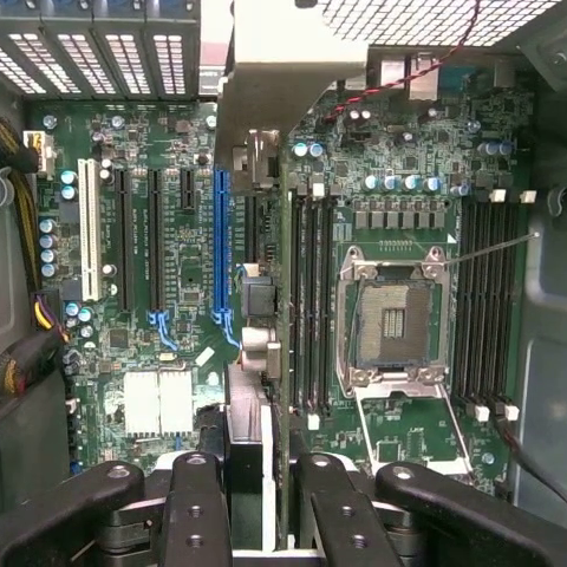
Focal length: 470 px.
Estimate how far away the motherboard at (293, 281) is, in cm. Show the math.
Actual size ≈ 31.6 cm
Edges: (45, 284), (521, 279)
Apparent size = √((521 - 45)² + (284 - 279)²) = 476 px
Distance = focal length × actual size / apparent size = 470 × 31.6 / 476 = 31.2 cm
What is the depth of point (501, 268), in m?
0.31
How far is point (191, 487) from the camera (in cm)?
9.9
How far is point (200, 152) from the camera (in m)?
0.29
